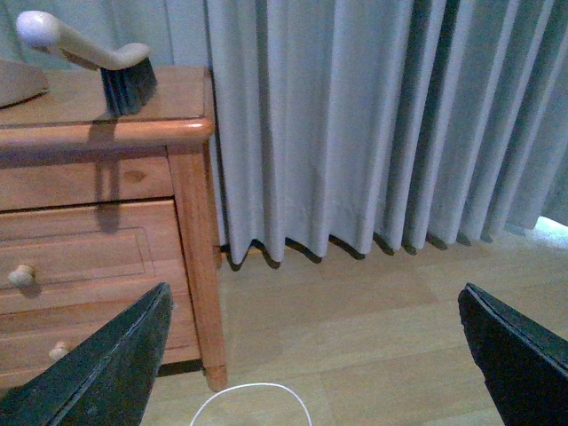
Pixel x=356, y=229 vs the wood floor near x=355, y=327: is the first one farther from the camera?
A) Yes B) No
A) Yes
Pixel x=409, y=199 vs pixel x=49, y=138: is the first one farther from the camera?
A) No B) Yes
B) Yes
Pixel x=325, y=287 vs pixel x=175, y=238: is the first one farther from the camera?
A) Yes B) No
A) Yes
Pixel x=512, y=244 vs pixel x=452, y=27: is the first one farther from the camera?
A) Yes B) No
A) Yes
